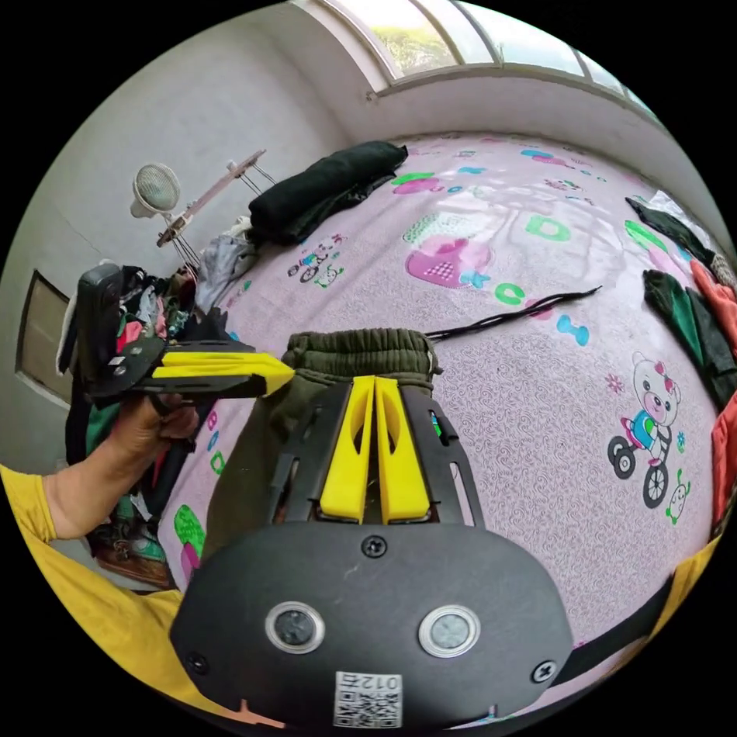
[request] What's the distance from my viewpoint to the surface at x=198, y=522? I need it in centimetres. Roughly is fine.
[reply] Approximately 32 centimeters.
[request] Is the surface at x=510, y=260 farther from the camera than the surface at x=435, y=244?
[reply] No.
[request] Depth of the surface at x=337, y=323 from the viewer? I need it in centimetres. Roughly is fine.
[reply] Approximately 40 centimeters.
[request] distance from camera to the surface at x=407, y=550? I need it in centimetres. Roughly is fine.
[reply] Approximately 4 centimeters.
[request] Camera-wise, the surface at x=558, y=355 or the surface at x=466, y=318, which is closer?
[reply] The surface at x=558, y=355.
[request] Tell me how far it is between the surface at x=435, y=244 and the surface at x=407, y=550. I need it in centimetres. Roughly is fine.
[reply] Approximately 49 centimeters.
